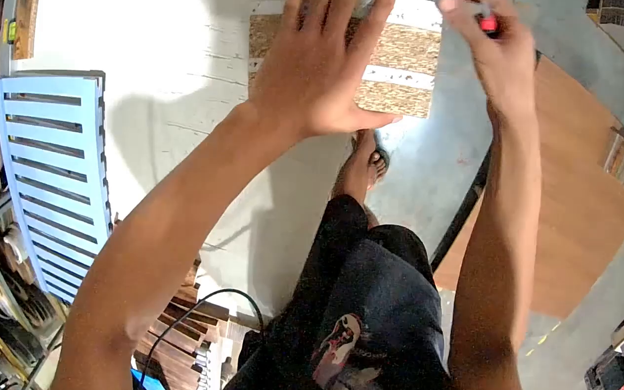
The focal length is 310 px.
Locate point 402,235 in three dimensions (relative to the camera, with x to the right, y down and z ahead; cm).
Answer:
(22.0, 9.5, 71.7)

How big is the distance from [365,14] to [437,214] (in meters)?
1.18

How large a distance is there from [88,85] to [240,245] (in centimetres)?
35.2

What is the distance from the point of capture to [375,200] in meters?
1.26

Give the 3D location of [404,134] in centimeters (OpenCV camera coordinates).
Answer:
(37.5, -25.4, 119.4)

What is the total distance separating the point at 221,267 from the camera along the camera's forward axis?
49.9 cm

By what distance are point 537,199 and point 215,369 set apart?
0.68 m

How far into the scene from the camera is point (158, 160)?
1.367 ft

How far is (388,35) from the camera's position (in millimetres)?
256

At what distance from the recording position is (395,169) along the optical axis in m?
1.22

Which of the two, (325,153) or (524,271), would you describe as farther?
(325,153)

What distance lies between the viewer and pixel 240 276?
1.646ft

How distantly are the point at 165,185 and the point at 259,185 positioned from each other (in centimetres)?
19.3

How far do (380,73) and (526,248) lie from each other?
213mm

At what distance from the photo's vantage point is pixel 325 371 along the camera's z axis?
0.30 metres

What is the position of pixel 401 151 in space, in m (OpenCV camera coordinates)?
(0.366, -0.183, 1.206)

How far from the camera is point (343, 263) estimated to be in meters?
0.51

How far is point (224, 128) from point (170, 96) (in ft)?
0.57

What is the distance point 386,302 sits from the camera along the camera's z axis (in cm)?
46.1
